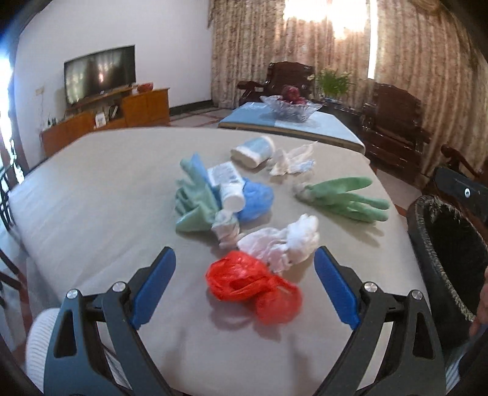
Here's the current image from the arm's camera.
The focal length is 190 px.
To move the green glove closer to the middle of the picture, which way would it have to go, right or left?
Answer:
left
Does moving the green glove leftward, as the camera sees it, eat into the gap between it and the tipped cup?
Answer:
yes
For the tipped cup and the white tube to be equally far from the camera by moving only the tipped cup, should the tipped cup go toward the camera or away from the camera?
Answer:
toward the camera
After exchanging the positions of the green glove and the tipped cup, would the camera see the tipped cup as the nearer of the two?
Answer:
yes
